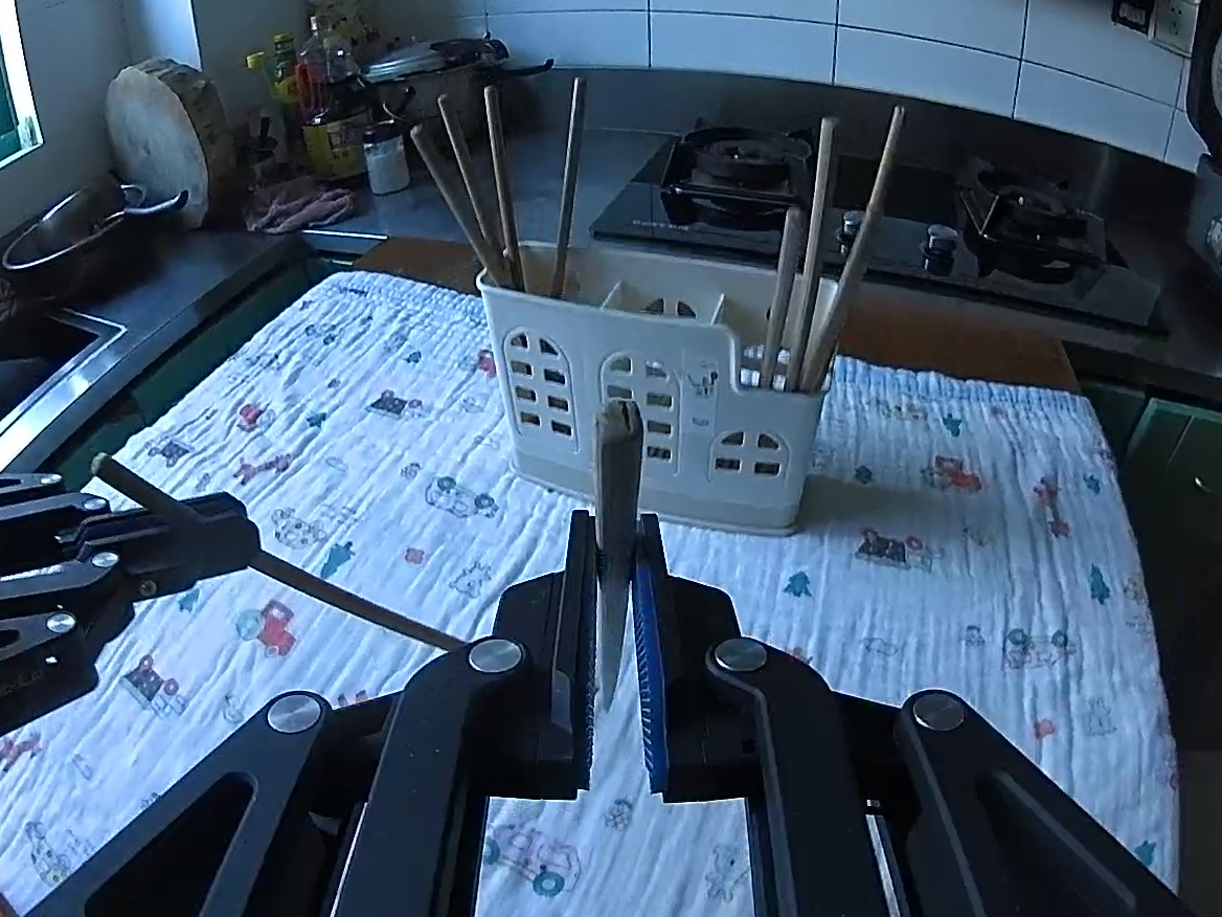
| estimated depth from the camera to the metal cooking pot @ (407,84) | 100.7cm |
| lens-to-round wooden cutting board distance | 77.0cm |
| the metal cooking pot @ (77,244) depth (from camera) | 69.9cm |
